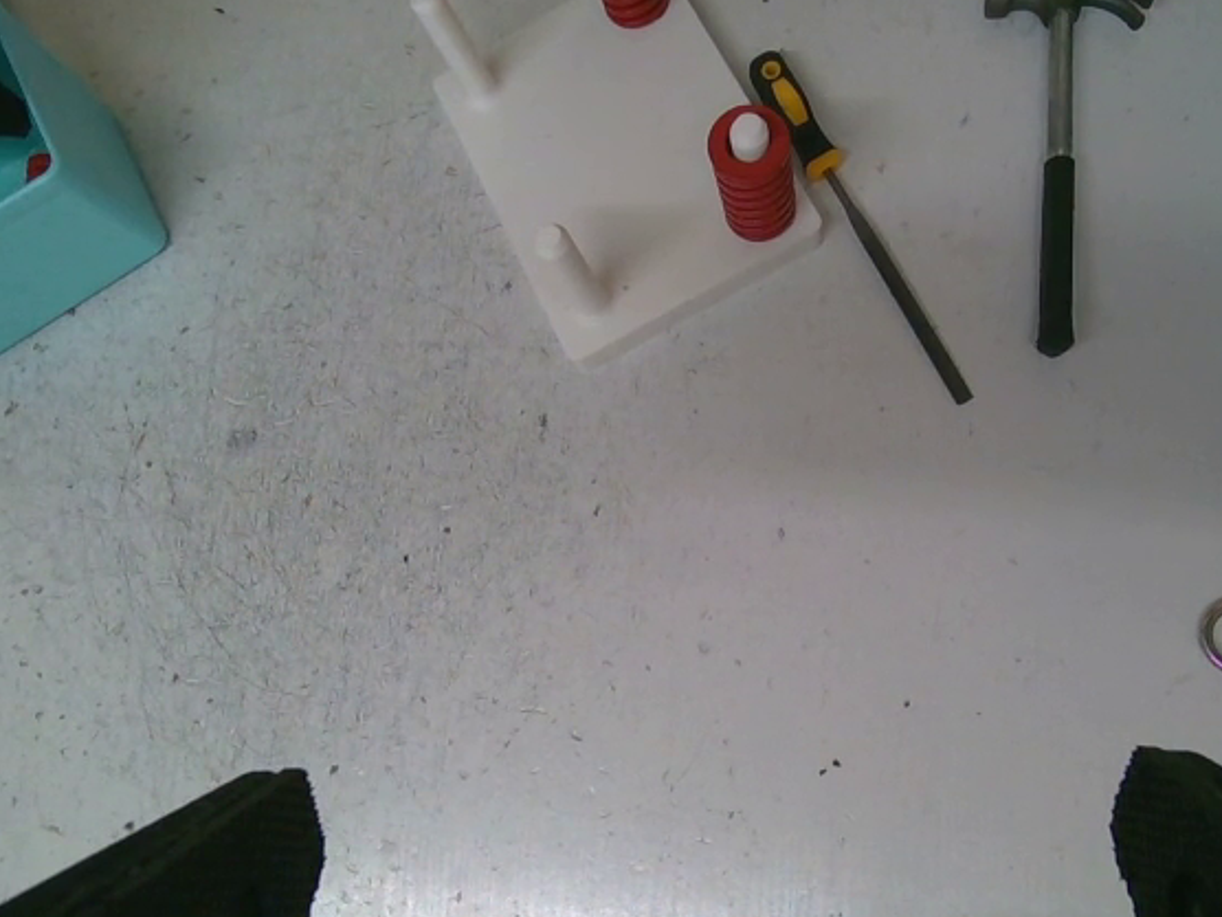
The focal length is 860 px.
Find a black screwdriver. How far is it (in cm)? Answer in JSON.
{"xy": [772, 75], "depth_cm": 36.6}
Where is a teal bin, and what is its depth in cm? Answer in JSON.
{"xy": [78, 225], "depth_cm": 36.8}
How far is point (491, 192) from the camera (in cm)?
38.5
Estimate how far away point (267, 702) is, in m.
0.368
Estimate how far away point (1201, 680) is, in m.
0.312
